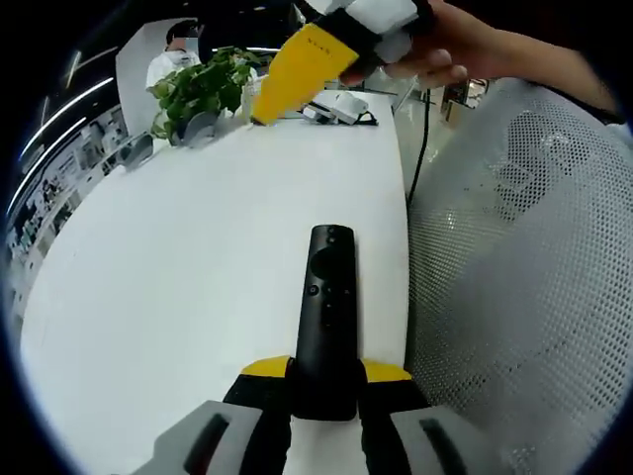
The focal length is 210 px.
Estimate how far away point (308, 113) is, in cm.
40.9
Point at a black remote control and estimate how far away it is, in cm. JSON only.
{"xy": [323, 368], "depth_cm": 9.8}
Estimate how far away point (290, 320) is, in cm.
13.9
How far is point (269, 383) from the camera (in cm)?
7.7
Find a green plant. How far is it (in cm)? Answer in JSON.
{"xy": [190, 101], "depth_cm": 36.4}
